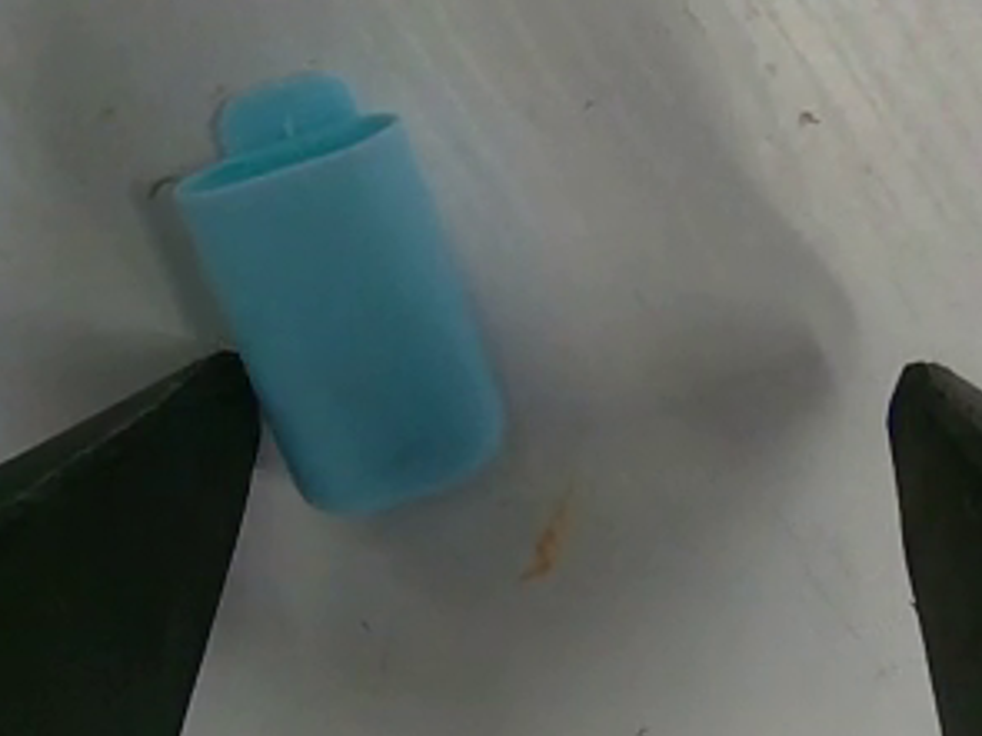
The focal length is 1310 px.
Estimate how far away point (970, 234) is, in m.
0.16
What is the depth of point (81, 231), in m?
0.14
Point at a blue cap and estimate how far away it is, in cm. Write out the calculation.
Position in the image: (314, 228)
Opposite edges: (261, 89), (419, 495)
Size in the image = sqrt((419 - 261)**2 + (495 - 89)**2) = 436 px
True size ~ 4.7 cm
Distance = focal length * true size / size in the image = 1310 * 4.7 / 436 = 14.1 cm
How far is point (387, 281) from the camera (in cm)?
13.4
